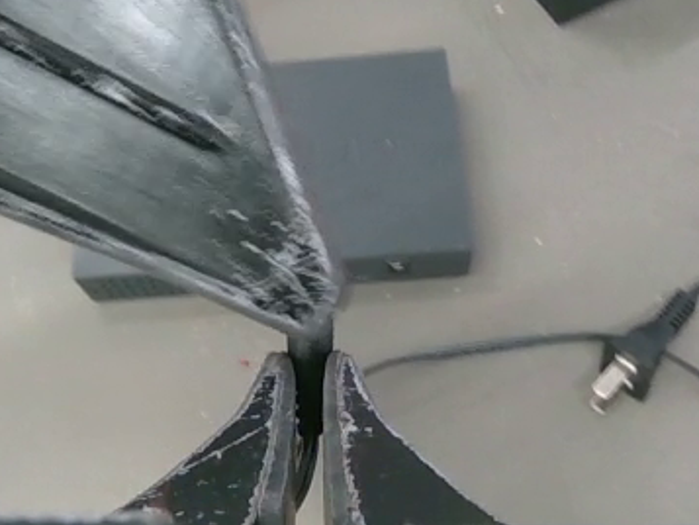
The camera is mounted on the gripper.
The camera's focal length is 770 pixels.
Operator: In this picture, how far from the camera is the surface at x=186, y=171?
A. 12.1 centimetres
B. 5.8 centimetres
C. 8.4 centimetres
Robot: A
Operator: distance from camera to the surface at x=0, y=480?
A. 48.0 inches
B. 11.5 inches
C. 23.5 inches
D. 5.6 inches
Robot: B
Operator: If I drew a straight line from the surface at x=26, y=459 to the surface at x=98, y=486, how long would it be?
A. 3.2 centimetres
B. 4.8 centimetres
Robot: A
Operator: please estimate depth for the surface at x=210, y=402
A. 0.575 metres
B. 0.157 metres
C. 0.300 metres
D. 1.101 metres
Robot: C
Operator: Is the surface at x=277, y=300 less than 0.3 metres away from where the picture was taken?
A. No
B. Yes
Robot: B
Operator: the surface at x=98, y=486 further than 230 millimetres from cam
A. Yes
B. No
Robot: A
